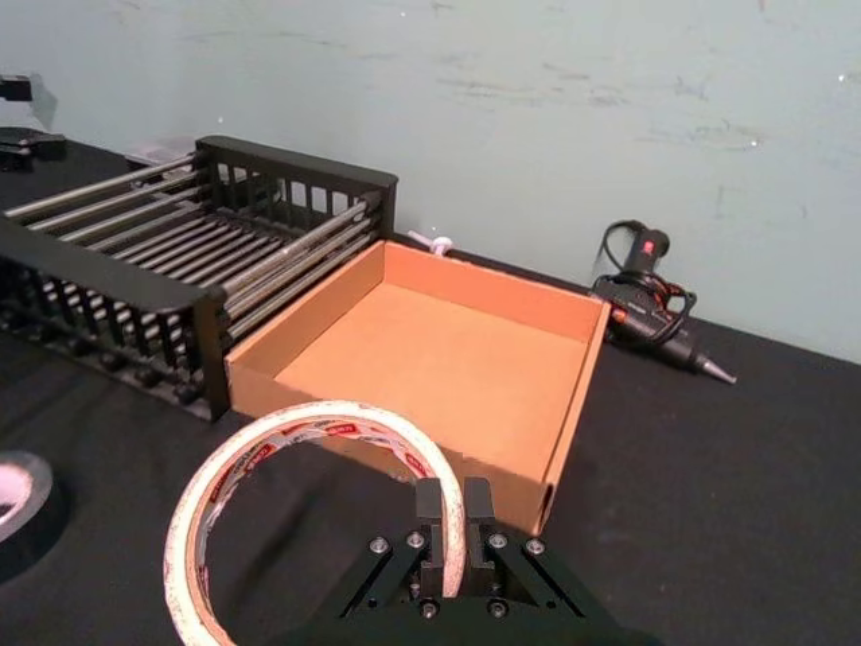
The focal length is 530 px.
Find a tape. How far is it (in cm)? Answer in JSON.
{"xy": [34, 512], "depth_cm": 23.5}
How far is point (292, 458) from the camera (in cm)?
30.3
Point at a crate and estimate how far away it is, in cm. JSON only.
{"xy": [141, 272], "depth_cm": 29.4}
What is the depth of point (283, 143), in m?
0.609
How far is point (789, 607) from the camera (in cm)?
25.0
